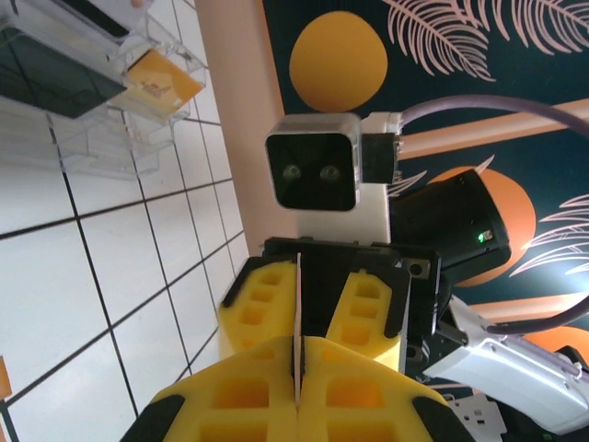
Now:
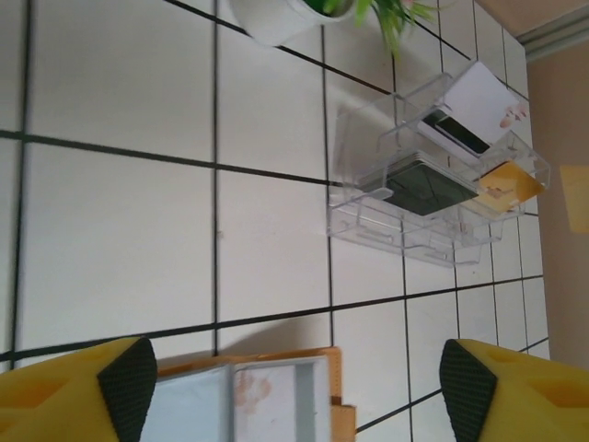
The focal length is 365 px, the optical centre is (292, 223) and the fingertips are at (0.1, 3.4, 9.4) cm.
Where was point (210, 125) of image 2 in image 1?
out of view
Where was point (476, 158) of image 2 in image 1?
[115, 45]
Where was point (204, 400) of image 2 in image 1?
out of view
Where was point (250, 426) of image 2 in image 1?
out of view
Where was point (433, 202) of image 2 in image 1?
[80, 100]
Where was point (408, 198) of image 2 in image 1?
[43, 94]
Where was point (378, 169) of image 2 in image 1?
out of view
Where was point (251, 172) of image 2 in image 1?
out of view
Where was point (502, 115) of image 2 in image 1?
out of view
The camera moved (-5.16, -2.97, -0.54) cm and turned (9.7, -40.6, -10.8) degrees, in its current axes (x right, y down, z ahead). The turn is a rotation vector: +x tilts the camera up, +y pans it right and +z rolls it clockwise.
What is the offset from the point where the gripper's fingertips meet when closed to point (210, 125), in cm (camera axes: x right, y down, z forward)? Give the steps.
Match in image 1: out of view, so can't triangulate
Depth by eye ≈ 23.2 cm
Right of the camera = (x − centre x) × depth ÷ focal length = (210 − 292) × 23.2 ÷ 365 = -5.2 cm
Down from the camera = (y − centre y) × depth ÷ focal length = (125 − 223) × 23.2 ÷ 365 = -6.2 cm
From the fingertips = (right, down, depth) − fingertips = (-5.2, -6.2, 23.2) − (0.1, 3.4, 9.4) = (-5.3, -9.6, 13.8) cm
Is that point where the fingertips would close? no
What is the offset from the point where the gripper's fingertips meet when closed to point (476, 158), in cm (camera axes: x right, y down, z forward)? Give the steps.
Match in image 1: (115, 45)
Lens distortion: small
Corrected for the turn = (115, 45) rotated by (-9.7, 40.6, 10.8) degrees = (417, 121)
Disparity in x = 417 − 476 = -59 px
Pixels from centre = 417 − 292 = 125 px
Depth = (focal length × move right − pixels from centre × move ahead) ÷ disparity = (365 × (-5.16) − 125 × (-0.54)) ÷ (-59) = (-1883.4 − (-67.5)) ÷ (-59) = -1815.9 ÷ (-59) = 30.8 cm
Right of the camera = (x − centre x) × depth ÷ focal length = (476 − 292) × 30.8 ÷ 365 = 15.5 cm
Down from the camera = (y − centre y) × depth ÷ focal length = (158 − 223) × 30.8 ÷ 365 = -5.5 cm
From the fingertips = (right, down, depth) − fingertips = (15.5, -5.5, 30.8) − (0.1, 3.4, 9.4) = (15.4, -8.9, 21.4) cm
Is that point where the fingertips would close? no
